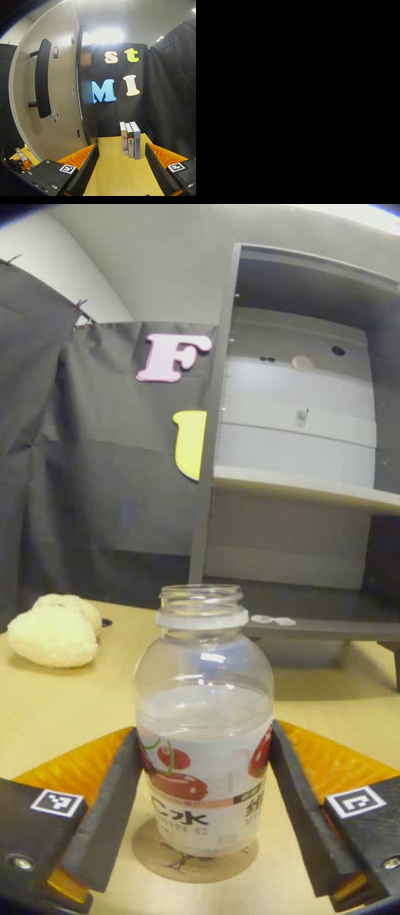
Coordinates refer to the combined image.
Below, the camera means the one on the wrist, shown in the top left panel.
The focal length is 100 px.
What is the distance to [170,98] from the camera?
660mm

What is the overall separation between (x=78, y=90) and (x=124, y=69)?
873 mm

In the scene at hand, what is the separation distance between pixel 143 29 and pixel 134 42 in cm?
169.1

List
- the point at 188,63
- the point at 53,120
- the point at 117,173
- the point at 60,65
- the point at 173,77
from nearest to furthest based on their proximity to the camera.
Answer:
the point at 53,120 → the point at 60,65 → the point at 117,173 → the point at 188,63 → the point at 173,77

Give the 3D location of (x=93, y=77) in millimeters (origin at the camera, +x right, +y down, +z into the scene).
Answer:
(-57, -274, 1132)

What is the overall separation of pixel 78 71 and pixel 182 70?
75.3 centimetres

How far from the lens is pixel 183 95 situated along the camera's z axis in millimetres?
519

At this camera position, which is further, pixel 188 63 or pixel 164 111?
pixel 164 111

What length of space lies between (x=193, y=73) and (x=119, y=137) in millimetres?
847

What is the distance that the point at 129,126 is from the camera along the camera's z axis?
487 mm

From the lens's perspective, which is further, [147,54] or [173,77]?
[147,54]

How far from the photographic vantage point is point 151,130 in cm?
86.5

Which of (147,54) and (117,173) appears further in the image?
(147,54)

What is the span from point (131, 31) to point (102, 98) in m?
2.698

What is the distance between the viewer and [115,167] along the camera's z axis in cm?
38.7

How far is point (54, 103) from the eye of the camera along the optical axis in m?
0.227

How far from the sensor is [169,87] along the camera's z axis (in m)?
0.691

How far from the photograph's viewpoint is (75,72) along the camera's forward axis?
41.0 centimetres

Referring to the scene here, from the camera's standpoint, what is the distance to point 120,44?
1192 millimetres

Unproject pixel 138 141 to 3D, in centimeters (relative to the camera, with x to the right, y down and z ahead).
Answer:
(18.8, 24.4, 40.5)

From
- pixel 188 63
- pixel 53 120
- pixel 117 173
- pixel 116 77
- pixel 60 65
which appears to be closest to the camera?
pixel 53 120

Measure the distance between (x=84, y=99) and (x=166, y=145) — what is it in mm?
816

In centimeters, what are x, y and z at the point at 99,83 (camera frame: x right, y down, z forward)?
(0.7, -18.5, 111.5)
